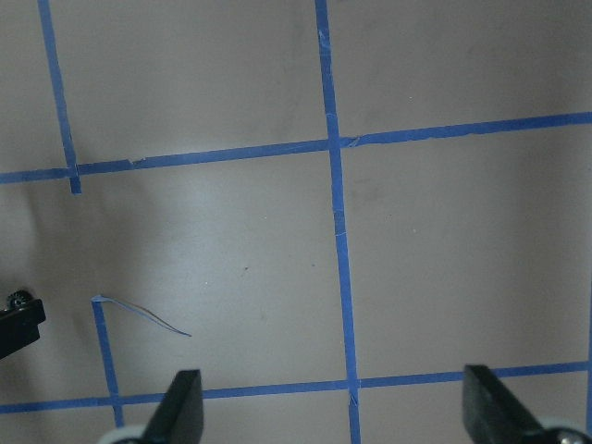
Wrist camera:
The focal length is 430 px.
Let me know the depth of the spot at pixel x=21, y=324.
Options: 34 centimeters | 22 centimeters
Answer: 34 centimeters
Which of the spot at pixel x=435, y=37 and the spot at pixel x=208, y=373 is at the front, depth-wise?
Options: the spot at pixel x=208, y=373 | the spot at pixel x=435, y=37
Answer: the spot at pixel x=435, y=37
the camera and the spot at pixel x=204, y=291 less than 80 centimeters apart?
Options: Yes | No
Answer: Yes
Along the viewing direction, how far away is the spot at pixel x=434, y=291?
Options: 42 centimeters | 199 centimeters | 434 centimeters | 91 centimeters
Answer: 42 centimeters
Estimate how far the spot at pixel x=204, y=291 lies from the spot at pixel x=435, y=37 in the physical scene.
Options: 32 centimeters | 16 centimeters
Answer: 32 centimeters
Looking at this photo, what's the depth of the spot at pixel x=17, y=418?
Options: 22 centimeters | 46 centimeters
Answer: 46 centimeters
Along the viewing direction, how far away is the spot at pixel x=413, y=244?
Options: 29 centimeters | 41 centimeters
Answer: 41 centimeters
